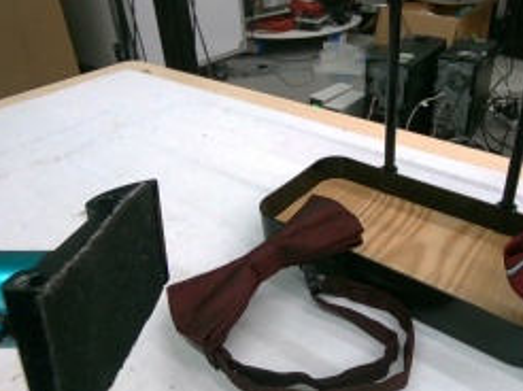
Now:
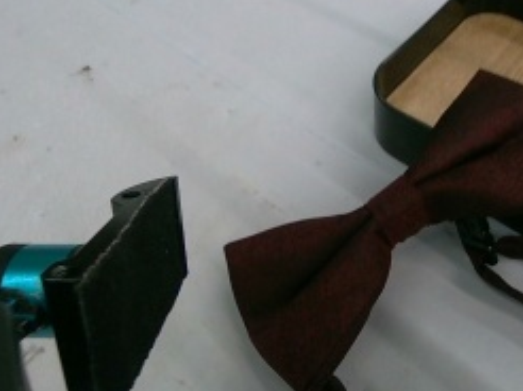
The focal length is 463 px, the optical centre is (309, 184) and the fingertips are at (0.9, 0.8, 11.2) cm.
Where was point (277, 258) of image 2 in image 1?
[197, 286]
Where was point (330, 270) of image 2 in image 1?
[225, 286]
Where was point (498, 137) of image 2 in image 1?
[317, 221]
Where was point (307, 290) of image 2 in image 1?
[212, 298]
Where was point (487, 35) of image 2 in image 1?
[334, 188]
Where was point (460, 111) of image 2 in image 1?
[300, 212]
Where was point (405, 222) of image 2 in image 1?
[266, 260]
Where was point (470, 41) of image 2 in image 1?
[324, 191]
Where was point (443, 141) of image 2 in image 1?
[289, 224]
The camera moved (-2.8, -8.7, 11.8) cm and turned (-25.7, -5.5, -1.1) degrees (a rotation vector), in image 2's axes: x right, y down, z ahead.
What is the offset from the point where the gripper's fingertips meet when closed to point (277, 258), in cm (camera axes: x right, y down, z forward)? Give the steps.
Same point in image 1: (197, 286)
Lens distortion: small
Without the rotation = (197, 286) rotated by (25.7, 5.5, 1.1) degrees = (244, 73)
Disparity in y = 73 − 258 = -185 px
Pixels from centre = 73 − 184 = -111 px
Depth = (focal length × move down − pixels from centre × move ahead) ÷ disparity = (463 × (-8.7) − (-111) × 11.8) ÷ (-185) = (-4028.1 − (-1309.8)) ÷ (-185) = -2718.3 ÷ (-185) = 14.7 cm
Right of the camera = (x − centre x) × depth ÷ focal length = (277 − 309) × 14.7 ÷ 463 = -1.0 cm
Down from the camera = (y − centre y) × depth ÷ focal length = (258 − 184) × 14.7 ÷ 463 = 2.3 cm
Offset = (right, down, depth) − fingertips = (-1.0, 2.3, 14.7) − (0.9, 0.8, 11.2) = (-1.9, 1.5, 3.5) cm
Is that point where the fingertips would close? no
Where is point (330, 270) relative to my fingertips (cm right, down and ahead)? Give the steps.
Same point in image 1: (225, 286)
Lens distortion: small
Without the rotation = (225, 286) rotated by (25.7, 5.5, 1.1) degrees = (271, 73)
Disparity in y = 73 − 270 = -197 px
Pixels from centre = 73 − 184 = -111 px
Depth = (focal length × move down − pixels from centre × move ahead) ÷ disparity = (463 × (-8.7) − (-111) × 11.8) ÷ (-197) = (-4028.1 − (-1309.8)) ÷ (-197) = -2718.3 ÷ (-197) = 13.8 cm
Right of the camera = (x − centre x) × depth ÷ focal length = (330 − 309) × 13.8 ÷ 463 = 0.6 cm
Down from the camera = (y − centre y) × depth ÷ focal length = (270 − 184) × 13.8 ÷ 463 = 2.6 cm
Offset = (right, down, depth) − fingertips = (0.6, 2.6, 13.8) − (0.9, 0.8, 11.2) = (-0.3, 1.8, 2.6) cm
Is that point where the fingertips would close? no
